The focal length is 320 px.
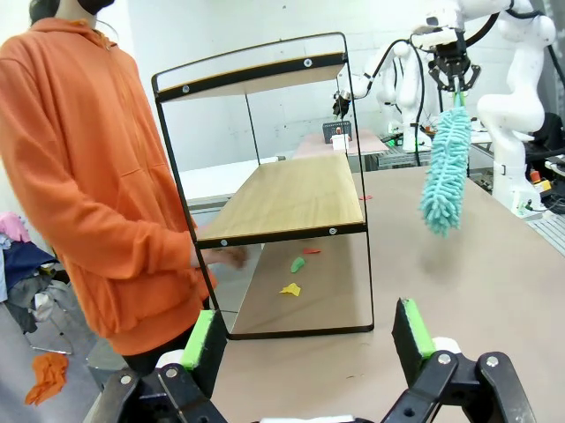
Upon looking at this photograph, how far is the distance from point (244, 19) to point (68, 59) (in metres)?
3.390

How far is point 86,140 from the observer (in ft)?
1.381

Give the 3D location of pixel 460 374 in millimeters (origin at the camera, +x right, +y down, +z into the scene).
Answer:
(56, 50, 82)

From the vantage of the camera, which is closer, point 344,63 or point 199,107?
point 344,63

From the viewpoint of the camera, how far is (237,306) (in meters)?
0.528

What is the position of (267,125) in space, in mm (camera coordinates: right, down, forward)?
(-177, -1057, 3619)

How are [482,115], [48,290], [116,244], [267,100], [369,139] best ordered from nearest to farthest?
[116,244], [482,115], [48,290], [369,139], [267,100]

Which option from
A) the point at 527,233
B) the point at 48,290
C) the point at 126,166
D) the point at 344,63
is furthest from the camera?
the point at 48,290

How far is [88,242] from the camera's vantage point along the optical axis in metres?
0.389

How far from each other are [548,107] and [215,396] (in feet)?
15.464

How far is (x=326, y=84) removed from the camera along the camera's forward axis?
3395 mm

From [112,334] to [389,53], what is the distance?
2085 mm

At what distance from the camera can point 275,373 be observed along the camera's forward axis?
360 mm

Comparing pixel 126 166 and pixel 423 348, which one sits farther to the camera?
pixel 126 166

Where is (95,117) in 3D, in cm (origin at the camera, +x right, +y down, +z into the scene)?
(-29.8, -15.8, 43.3)

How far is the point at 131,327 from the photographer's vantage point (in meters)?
0.488

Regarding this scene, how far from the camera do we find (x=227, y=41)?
3233 millimetres

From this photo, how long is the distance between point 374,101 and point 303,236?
317.1 centimetres

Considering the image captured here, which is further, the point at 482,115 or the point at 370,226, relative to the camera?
the point at 482,115

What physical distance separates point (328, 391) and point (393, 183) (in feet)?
2.466

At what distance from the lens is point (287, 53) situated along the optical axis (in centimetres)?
28.4

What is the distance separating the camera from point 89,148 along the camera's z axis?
0.427 m

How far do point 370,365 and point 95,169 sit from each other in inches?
18.84
